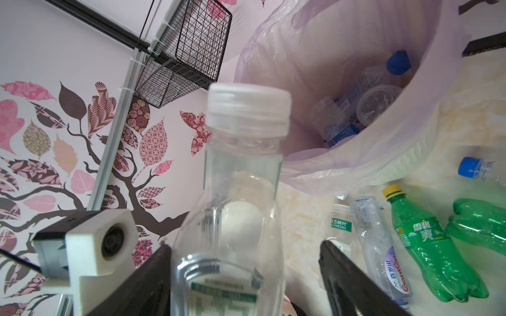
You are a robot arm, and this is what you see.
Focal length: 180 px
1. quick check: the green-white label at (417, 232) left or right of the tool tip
The green-white label at (417, 232)? right.
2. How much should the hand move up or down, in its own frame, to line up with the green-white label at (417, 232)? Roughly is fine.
It's 6 inches down.
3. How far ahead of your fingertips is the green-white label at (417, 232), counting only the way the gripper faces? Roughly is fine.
That'd be 5 inches.
